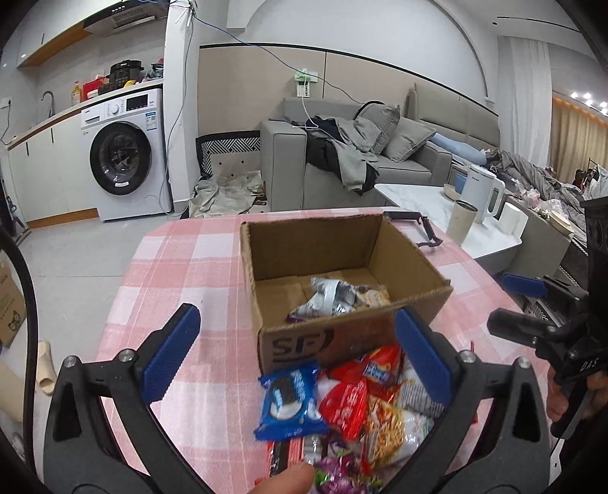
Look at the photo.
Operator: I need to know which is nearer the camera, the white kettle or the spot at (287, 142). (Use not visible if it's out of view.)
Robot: white kettle
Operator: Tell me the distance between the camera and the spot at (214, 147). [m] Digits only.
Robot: 2.32
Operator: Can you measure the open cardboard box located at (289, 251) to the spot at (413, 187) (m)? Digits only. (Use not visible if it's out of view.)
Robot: 1.40
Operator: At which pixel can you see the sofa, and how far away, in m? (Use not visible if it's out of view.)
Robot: (399, 167), 1.88 meters
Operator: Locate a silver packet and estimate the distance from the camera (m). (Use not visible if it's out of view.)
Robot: (323, 300), 0.33 meters
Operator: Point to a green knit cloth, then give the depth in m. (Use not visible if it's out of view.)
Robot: not visible
